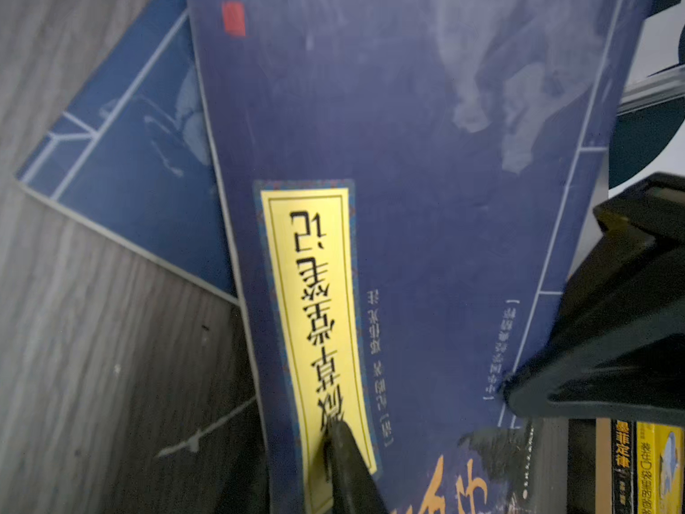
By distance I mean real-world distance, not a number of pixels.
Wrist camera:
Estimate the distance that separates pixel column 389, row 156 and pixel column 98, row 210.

roughly 0.076m

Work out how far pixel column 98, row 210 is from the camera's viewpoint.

0.066m, roughly.

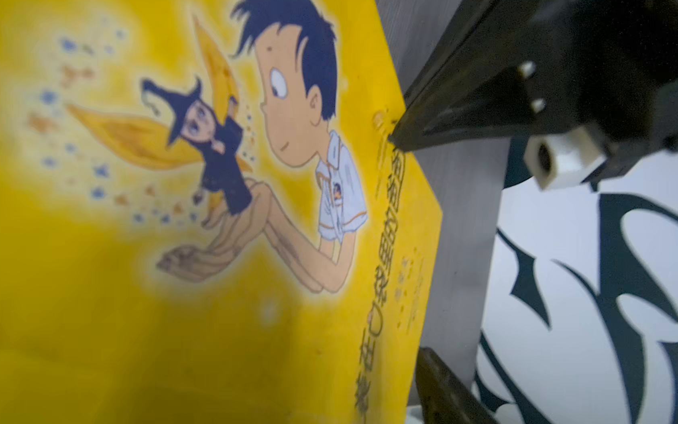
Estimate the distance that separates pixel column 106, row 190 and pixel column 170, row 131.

roughly 0.017m

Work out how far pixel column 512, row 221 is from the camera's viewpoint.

0.466m, roughly.

